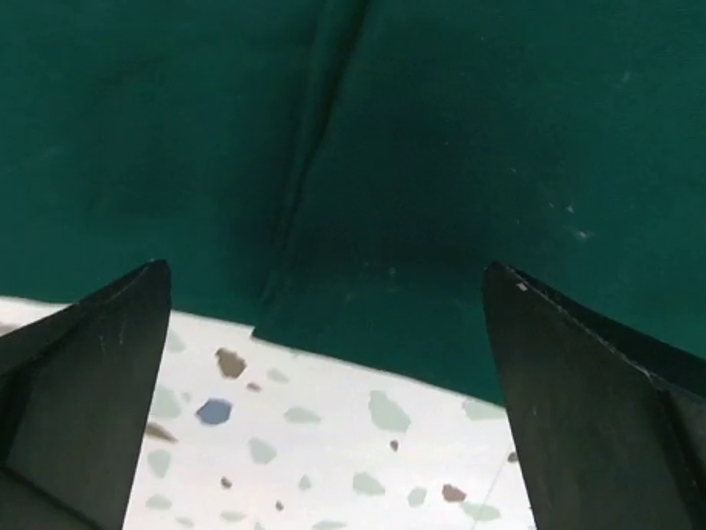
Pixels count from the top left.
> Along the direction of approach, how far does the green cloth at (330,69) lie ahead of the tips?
4.9 centimeters.
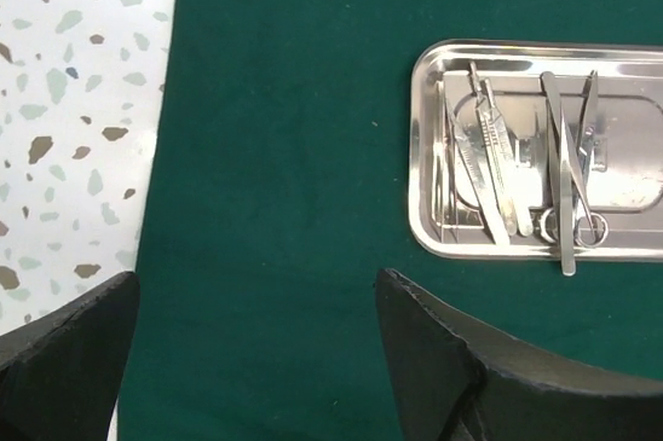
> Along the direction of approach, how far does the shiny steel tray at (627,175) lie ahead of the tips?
17.4 centimeters.
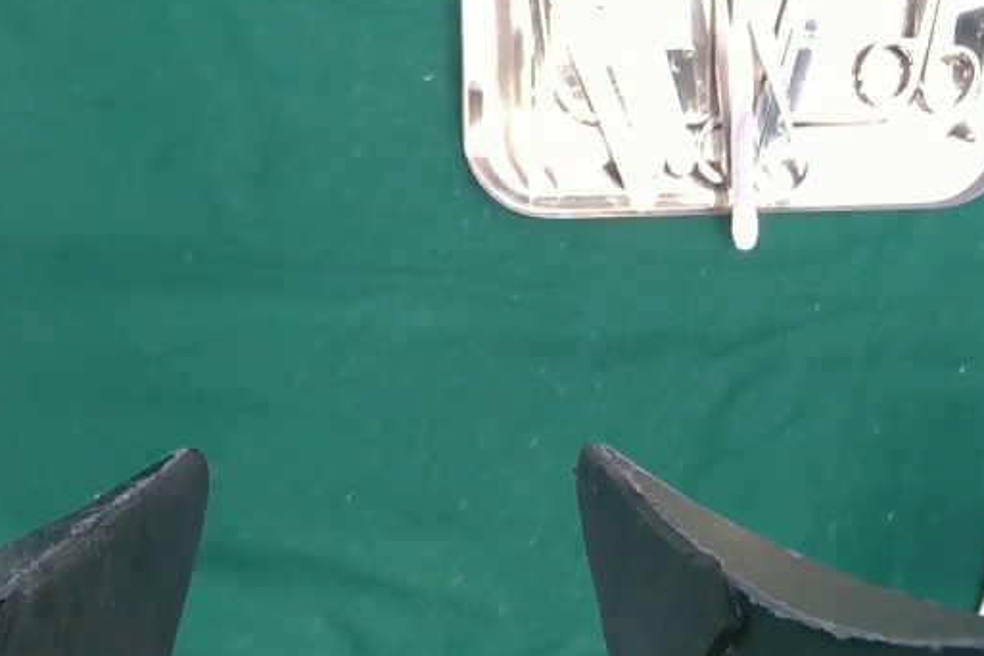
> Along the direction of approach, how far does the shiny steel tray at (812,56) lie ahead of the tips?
22.0 centimeters.
